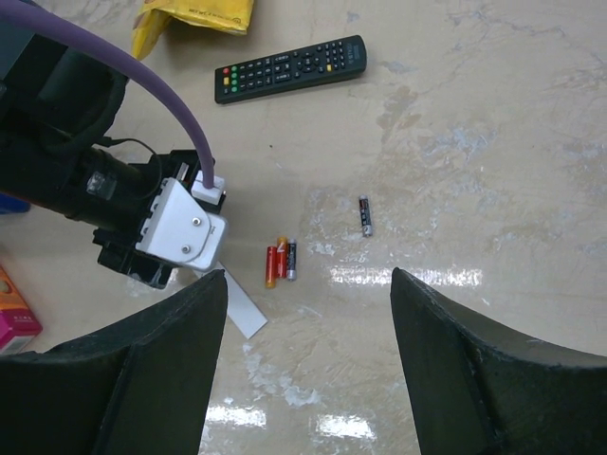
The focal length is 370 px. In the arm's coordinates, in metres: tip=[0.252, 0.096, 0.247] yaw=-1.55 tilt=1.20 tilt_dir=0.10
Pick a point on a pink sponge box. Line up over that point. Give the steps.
Pink sponge box: pixel (20, 326)
Spot straight below the gripper: (356, 323)
Offset right in the picture ≈ -0.362 m
Offset up in the picture ≈ -0.001 m
Picture right, in the arm's axes = (cos(yaw), sin(yaw)) = (cos(-1.55), sin(-1.55)) = (0.021, -1.000)
Picture up, in the arm's axes = (-sin(yaw), cos(yaw)) = (1.000, 0.021)
Move = offset right · picture right + offset up · picture up = -0.362 · (0.021, -1.000) + (-0.001) · (1.000, 0.021) = (-0.009, 0.362) m
Target = tip + move = (0.252, 0.096) + (-0.009, 0.362) = (0.243, 0.458) m
Distance to move = √((-0.009)² + 0.362²) = 0.362 m
Lined up already (within 0.02 m)? 0.362 ≥ 0.02, so no
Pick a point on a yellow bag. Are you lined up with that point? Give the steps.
Yellow bag: pixel (229, 16)
Spot straight below the gripper: (356, 323)
Offset right in the picture ≈ -0.123 m
Offset up in the picture ≈ 0.331 m
Picture right, in the arm's axes = (cos(yaw), sin(yaw)) = (cos(-1.55), sin(-1.55)) = (0.021, -1.000)
Picture up, in the arm's axes = (-sin(yaw), cos(yaw)) = (1.000, 0.021)
Move = offset right · picture right + offset up · picture up = -0.123 · (0.021, -1.000) + 0.331 · (1.000, 0.021) = (0.328, 0.130) m
Target = tip + move = (0.252, 0.096) + (0.328, 0.130) = (0.580, 0.226) m
Distance to move = √(0.328² + 0.130²) = 0.353 m
Lined up (within 0.02 m)? 0.353 ≥ 0.02, so no
